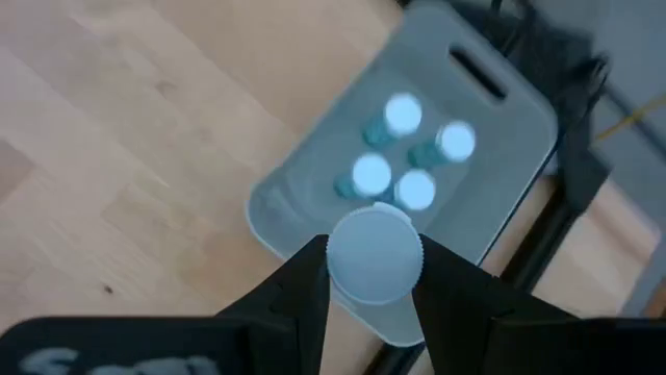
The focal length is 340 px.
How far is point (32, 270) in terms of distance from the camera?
0.225 meters

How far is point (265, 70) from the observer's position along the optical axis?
0.902 feet

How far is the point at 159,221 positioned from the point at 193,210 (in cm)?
2.4

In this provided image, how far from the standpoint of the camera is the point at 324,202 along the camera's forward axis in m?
0.275

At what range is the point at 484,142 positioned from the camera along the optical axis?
289 millimetres

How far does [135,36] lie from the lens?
25.4 centimetres

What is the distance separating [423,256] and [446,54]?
207 mm

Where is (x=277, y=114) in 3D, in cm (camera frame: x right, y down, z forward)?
(-4.7, -6.1, 27.3)

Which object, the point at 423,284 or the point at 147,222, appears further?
the point at 147,222

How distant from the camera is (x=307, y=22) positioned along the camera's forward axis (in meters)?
0.287

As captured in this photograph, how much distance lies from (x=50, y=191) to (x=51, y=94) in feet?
0.228

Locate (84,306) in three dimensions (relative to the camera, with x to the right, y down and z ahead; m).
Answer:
(-0.172, 0.081, 0.230)

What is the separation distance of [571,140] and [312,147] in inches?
9.43

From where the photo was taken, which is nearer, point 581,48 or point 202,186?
point 202,186

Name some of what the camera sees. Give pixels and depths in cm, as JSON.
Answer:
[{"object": "pale grey bin", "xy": [520, 124], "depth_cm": 25.1}, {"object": "white-capped bottle", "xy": [376, 255], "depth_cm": 8.8}]

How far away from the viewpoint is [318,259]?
8.4 centimetres

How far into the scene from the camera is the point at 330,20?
0.958ft
